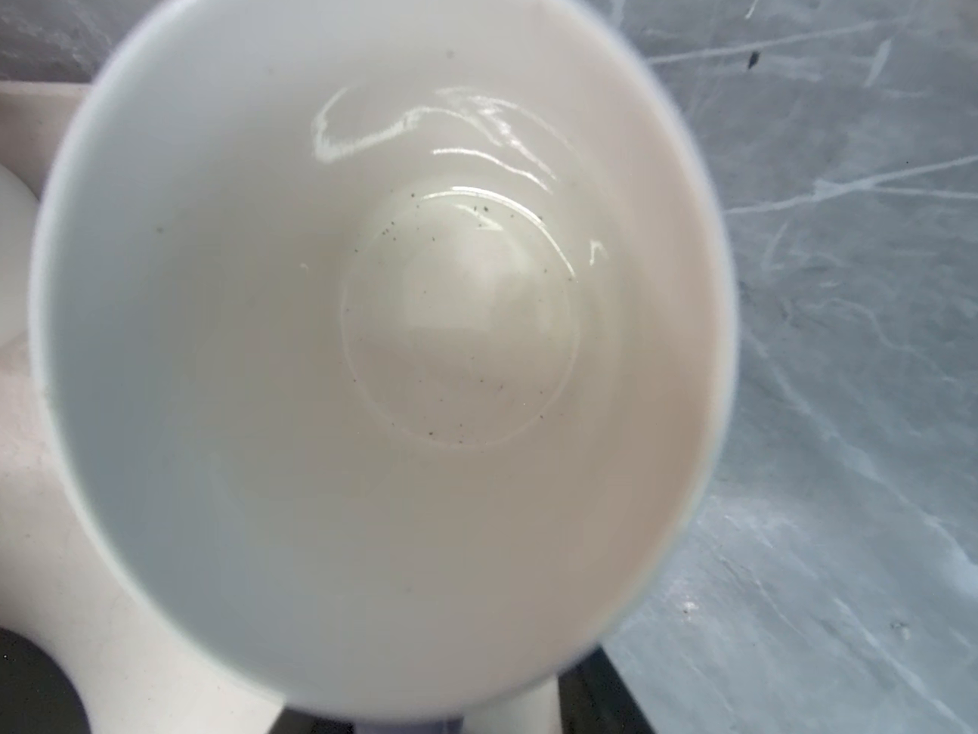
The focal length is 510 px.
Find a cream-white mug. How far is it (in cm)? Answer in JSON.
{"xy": [383, 316], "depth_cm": 14.7}
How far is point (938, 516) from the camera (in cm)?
13.7
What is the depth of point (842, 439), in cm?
13.8
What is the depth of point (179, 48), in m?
0.062
